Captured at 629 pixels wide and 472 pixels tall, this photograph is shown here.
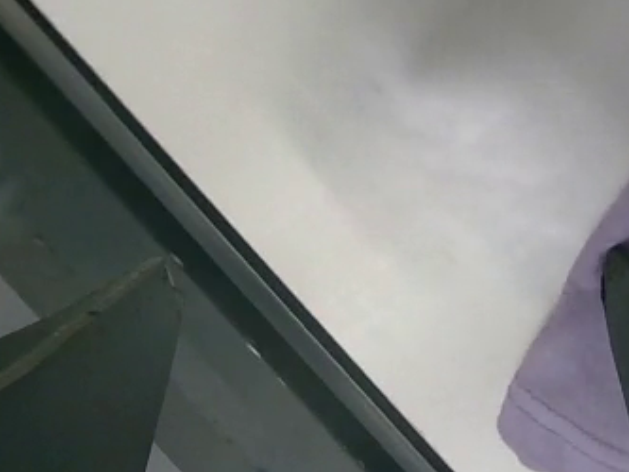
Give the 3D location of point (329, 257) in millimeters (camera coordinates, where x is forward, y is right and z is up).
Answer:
(201, 5, -6)

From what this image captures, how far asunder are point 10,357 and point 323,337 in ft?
0.448

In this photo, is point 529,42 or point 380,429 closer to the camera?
point 529,42

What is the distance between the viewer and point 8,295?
1.155 feet

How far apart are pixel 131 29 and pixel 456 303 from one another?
11.0 cm

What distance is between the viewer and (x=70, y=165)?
249 millimetres

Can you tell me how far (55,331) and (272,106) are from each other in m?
0.087

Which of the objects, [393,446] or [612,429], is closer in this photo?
[612,429]

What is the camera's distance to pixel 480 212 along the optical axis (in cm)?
16.0

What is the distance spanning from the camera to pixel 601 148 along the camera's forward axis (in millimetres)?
133

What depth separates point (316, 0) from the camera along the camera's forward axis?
0.496 ft

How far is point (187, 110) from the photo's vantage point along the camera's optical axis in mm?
199

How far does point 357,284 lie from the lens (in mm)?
202

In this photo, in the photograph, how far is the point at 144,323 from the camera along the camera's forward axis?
0.133m

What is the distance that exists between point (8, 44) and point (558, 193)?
175 millimetres

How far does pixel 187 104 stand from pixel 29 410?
0.388ft

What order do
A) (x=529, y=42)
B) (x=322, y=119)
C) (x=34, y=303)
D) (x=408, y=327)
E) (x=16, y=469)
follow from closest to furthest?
(x=16, y=469)
(x=529, y=42)
(x=322, y=119)
(x=408, y=327)
(x=34, y=303)

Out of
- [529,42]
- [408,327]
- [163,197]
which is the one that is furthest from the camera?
[163,197]

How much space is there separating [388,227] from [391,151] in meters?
0.023

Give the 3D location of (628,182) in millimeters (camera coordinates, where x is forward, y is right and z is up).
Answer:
(134, 60, 10)

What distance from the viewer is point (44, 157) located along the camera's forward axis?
0.837ft

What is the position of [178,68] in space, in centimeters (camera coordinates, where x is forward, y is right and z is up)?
(19.1, -3.5, 4.4)

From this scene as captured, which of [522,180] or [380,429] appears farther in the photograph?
[380,429]
